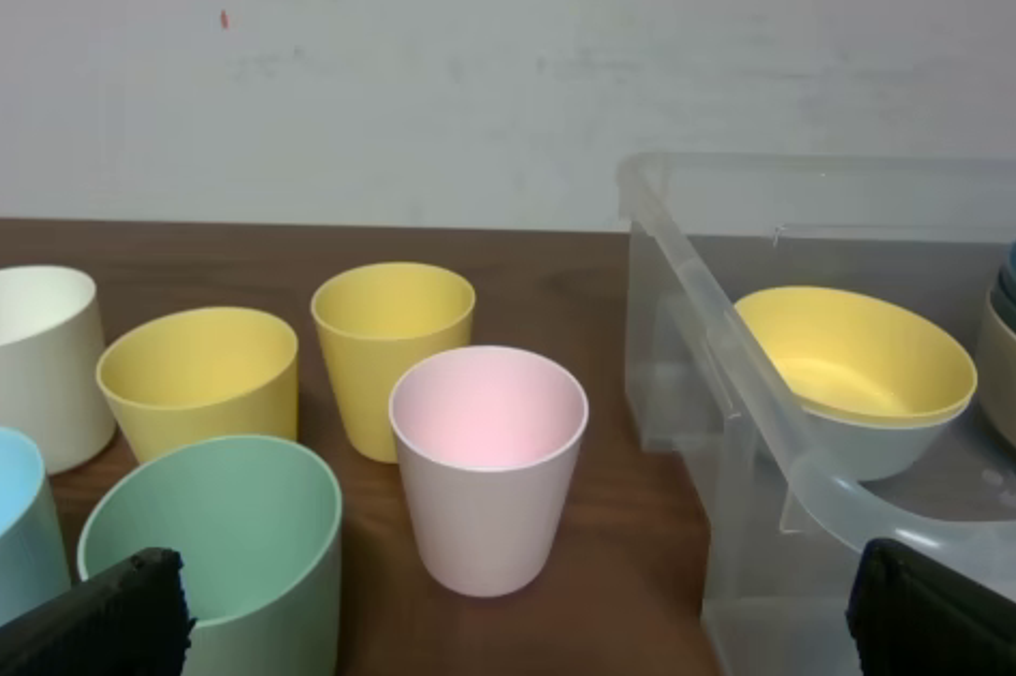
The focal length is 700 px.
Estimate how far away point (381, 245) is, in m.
0.570
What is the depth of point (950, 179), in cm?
37.0
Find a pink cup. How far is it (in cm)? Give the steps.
Pixel: (488, 400)
Edges: (440, 580), (506, 349)
Size in the image = √((506 − 440)² + (580 − 349)²) = 240 px
Actual size ≈ 9.8 cm
Depth = focal length × actual size ÷ size in the image = 700 × 9.8 ÷ 240 = 28.6 cm
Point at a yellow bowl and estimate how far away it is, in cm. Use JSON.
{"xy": [875, 368], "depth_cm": 37.7}
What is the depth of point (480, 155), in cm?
56.6
